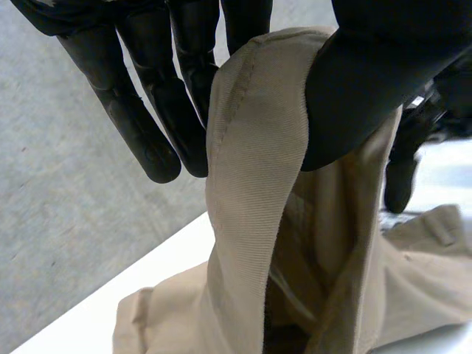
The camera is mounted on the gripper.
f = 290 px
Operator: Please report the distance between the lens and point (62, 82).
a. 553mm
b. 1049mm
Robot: a.
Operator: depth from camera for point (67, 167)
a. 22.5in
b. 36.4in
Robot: a.
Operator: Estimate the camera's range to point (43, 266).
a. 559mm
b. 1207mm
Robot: a.
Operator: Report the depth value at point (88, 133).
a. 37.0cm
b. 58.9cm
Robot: b.
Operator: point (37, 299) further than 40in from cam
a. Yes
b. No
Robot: b.
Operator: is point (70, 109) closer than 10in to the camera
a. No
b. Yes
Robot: a.
